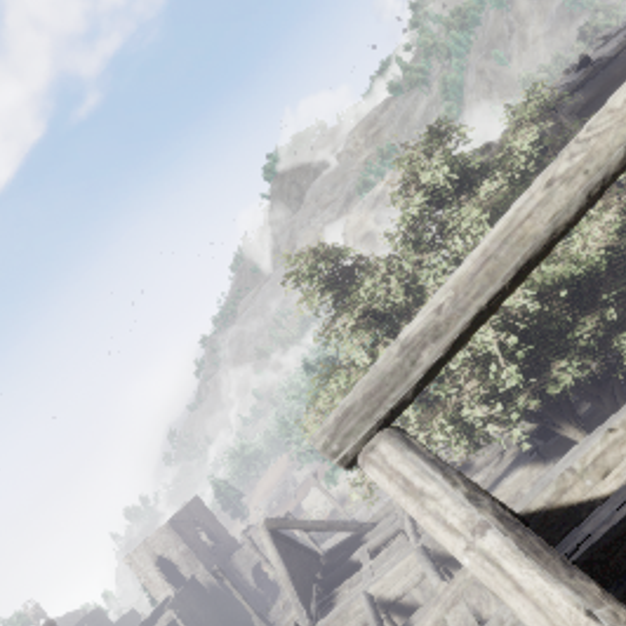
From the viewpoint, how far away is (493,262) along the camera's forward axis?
21.2ft

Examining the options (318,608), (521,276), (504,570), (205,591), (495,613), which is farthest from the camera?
(205,591)

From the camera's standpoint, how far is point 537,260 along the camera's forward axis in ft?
21.4

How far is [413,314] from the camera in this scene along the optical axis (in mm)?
19272

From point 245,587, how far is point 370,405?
57.8 meters

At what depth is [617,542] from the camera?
8.39 m

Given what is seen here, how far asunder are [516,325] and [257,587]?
4862cm

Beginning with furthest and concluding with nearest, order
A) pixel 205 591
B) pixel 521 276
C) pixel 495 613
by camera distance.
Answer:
1. pixel 205 591
2. pixel 495 613
3. pixel 521 276

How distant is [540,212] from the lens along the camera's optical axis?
21.1 feet

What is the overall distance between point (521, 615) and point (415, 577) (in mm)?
20689

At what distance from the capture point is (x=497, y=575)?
4.97 meters

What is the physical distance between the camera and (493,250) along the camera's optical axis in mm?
6500

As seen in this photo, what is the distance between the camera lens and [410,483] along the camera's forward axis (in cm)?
591

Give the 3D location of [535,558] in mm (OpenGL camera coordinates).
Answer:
(1282, -1504, -4915)

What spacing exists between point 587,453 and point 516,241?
5347 mm

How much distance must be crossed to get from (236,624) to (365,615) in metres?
39.2

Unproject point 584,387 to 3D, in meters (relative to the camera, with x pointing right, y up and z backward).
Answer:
(6.13, -1.81, -19.56)

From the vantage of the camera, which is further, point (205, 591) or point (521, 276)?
point (205, 591)

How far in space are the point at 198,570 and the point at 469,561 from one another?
190 feet

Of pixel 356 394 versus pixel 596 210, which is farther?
pixel 596 210

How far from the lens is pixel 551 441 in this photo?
24.8m

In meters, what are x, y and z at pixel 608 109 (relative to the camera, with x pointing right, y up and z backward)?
(2.17, 1.55, -6.48)
